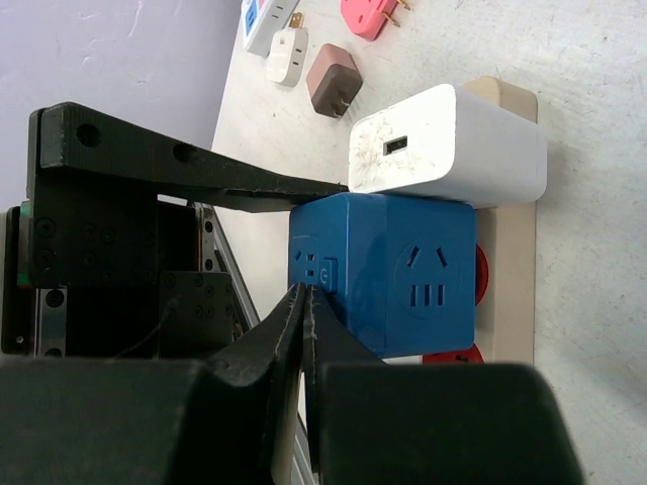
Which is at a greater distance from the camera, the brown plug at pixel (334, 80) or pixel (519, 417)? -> the brown plug at pixel (334, 80)
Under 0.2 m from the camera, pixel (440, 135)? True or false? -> True
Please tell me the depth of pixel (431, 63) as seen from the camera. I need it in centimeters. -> That's 25.4 cm.
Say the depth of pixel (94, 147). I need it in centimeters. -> Maybe 13.1 cm.
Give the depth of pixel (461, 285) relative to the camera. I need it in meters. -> The depth is 0.155 m.
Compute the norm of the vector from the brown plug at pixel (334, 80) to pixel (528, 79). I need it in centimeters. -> That's roughly 15.8 cm.
